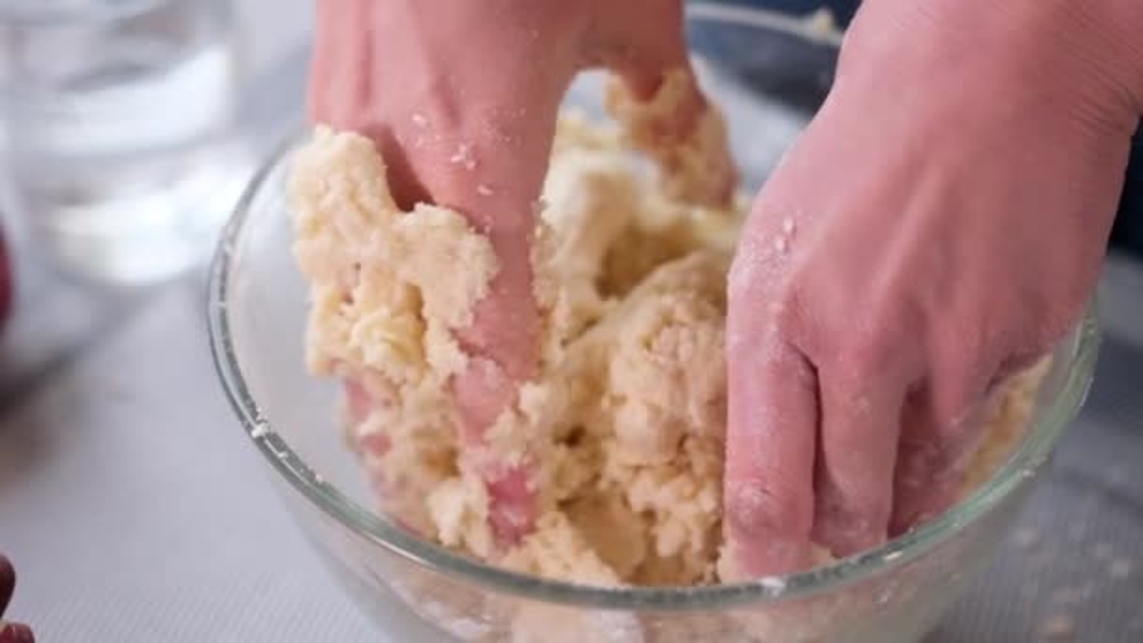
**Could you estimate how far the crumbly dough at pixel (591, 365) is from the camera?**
50.2 cm.

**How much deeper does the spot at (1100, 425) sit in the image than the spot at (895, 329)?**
16.3 cm.

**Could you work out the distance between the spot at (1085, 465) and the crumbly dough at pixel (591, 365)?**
15.3 cm.

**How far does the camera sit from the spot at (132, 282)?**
65.1 cm.

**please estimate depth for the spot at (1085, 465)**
57.9 cm.

